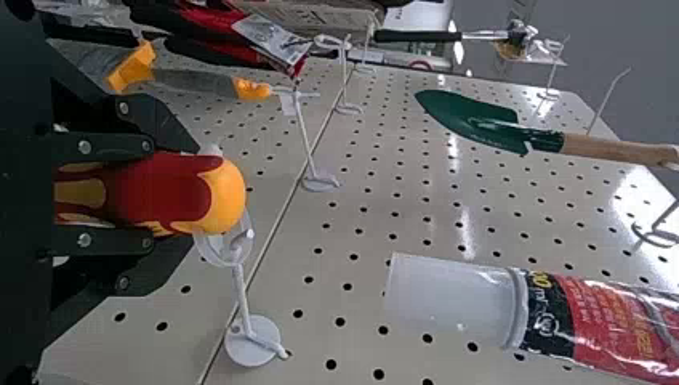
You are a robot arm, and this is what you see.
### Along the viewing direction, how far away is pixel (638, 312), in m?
Depth: 0.130 m.

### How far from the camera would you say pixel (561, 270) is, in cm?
Somewhere near 27.6 cm.

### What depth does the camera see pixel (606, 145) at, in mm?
Roughly 271 mm from the viewpoint.

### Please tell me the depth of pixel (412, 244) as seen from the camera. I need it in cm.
Close to 28.7 cm.

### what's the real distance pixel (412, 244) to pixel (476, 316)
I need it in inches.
About 6.1 in, straight-line.

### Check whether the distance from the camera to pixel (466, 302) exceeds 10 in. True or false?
false

